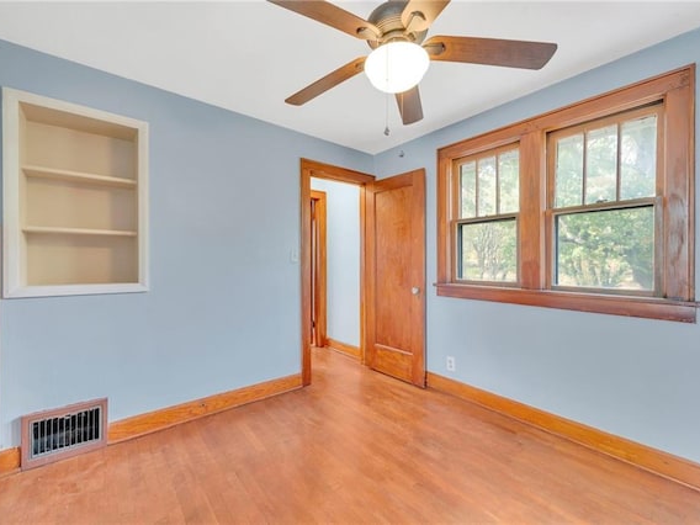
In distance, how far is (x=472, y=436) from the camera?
2277 mm

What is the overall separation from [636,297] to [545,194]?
88 centimetres

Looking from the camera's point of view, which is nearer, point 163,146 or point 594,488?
point 594,488

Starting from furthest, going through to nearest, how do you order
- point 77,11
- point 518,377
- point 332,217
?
point 332,217 → point 518,377 → point 77,11

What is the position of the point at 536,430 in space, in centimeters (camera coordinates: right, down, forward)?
(133, 120, 236)

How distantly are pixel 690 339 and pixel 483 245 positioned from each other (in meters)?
1.39

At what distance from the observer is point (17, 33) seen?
177 cm

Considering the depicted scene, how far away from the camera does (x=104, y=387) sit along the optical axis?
6.94 feet

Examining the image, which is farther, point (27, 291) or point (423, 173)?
point (423, 173)

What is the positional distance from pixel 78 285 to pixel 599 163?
11.6 feet

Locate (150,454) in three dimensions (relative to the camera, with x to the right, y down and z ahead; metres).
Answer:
(-1.25, 1.20, 2.03)

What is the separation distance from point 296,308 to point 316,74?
1970mm

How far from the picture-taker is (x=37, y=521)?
58.9 inches

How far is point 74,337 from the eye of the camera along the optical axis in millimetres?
2026

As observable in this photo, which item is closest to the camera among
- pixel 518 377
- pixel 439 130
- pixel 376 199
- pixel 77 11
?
pixel 77 11

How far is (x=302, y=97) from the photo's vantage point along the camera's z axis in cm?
173

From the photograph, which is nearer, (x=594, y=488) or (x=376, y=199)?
(x=594, y=488)

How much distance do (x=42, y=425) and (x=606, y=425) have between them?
11.4 feet

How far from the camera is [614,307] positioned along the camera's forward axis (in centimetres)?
206

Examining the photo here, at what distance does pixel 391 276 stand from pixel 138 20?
2788 mm

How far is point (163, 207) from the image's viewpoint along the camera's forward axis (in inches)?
92.9

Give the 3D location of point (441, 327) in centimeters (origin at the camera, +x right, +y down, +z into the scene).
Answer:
(86, 61, 309)

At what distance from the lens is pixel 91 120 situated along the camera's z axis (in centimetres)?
209
